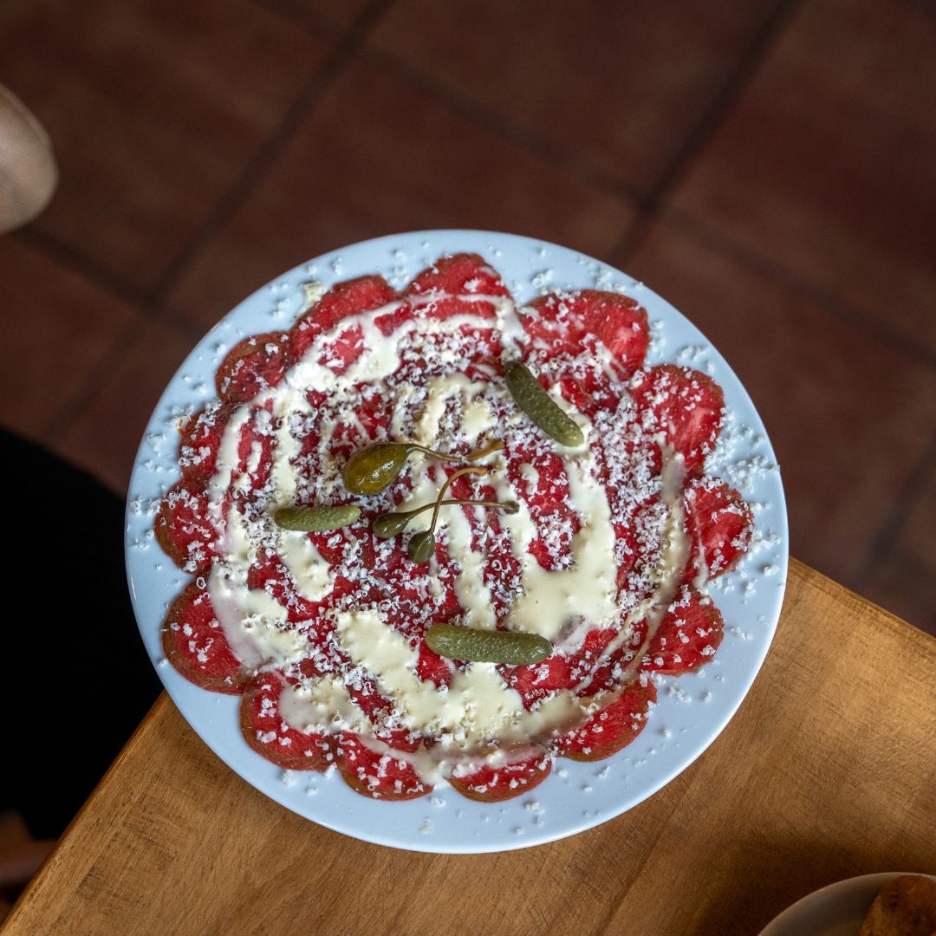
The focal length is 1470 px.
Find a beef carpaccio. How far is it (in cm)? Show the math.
Pixel: (483, 568)
Endpoints: (170, 609), (703, 469)
Apparent size = sqrt((703 - 170)**2 + (609 - 469)**2) = 551 px
Actual size ~ 22.8 cm
Depth = focal length * actual size / apparent size = 1470 * 22.8 / 551 = 60.8 cm
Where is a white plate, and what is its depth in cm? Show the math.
Pixel: (571, 778)
Endpoints: (168, 385), (730, 717)
Apparent size = sqrt((730 - 168)**2 + (717 - 385)**2) = 653 px
Actual size ~ 26.2 cm
Depth = focal length * actual size / apparent size = 1470 * 26.2 / 653 = 59.0 cm
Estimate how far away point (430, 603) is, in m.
0.604
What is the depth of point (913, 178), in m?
0.904
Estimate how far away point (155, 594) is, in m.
0.595
